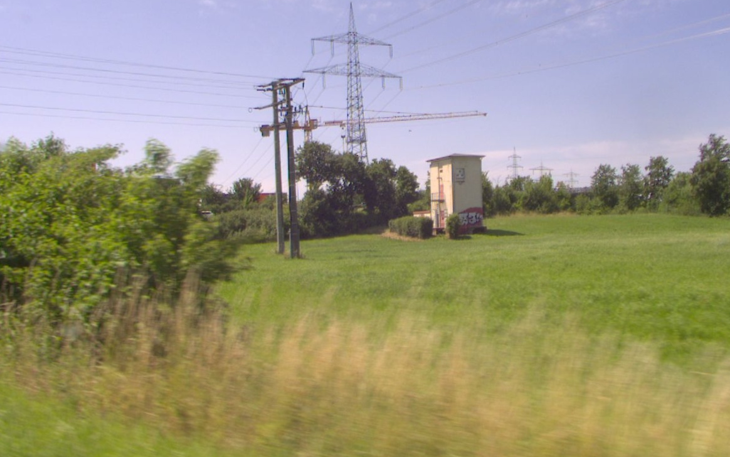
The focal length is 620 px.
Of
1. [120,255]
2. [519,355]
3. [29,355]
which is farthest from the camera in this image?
[519,355]

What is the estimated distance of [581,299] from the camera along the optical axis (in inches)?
783

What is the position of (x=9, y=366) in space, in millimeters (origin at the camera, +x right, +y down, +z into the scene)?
(-3874, 1452, 6801)

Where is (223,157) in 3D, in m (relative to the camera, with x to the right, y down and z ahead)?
(-1.80, -0.86, 7.93)

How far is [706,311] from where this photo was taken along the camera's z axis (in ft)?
54.5

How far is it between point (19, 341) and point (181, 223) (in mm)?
2263

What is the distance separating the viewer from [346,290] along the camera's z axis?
23.3 meters

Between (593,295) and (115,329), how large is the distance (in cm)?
1601

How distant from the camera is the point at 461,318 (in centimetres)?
1720

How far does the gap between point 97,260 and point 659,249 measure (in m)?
40.7

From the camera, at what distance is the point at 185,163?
7306 millimetres

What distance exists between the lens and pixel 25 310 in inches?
313

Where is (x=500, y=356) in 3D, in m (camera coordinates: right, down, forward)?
(2.83, 2.58, 12.74)

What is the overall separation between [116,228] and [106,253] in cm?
79

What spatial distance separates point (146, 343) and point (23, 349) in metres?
1.85

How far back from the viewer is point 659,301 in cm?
1811

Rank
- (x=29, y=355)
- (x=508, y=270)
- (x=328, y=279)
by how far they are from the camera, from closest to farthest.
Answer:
1. (x=29, y=355)
2. (x=328, y=279)
3. (x=508, y=270)

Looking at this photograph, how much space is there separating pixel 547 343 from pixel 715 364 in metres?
3.42

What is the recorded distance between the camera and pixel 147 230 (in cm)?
704

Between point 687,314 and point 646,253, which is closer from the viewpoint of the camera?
point 687,314

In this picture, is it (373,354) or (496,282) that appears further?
(496,282)

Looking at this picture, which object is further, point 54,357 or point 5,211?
point 5,211

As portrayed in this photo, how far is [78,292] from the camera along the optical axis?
7608 mm
